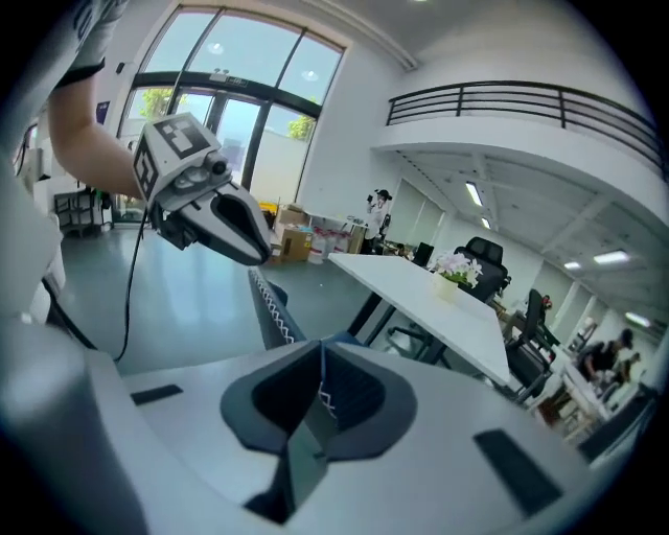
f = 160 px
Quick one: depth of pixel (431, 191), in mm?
4243 millimeters
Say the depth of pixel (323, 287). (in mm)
1987 millimeters
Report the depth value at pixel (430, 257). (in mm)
5068 millimeters
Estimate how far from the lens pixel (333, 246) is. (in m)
2.969 meters
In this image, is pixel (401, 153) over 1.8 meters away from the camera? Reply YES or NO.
YES
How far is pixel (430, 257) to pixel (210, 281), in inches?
242.7 inches
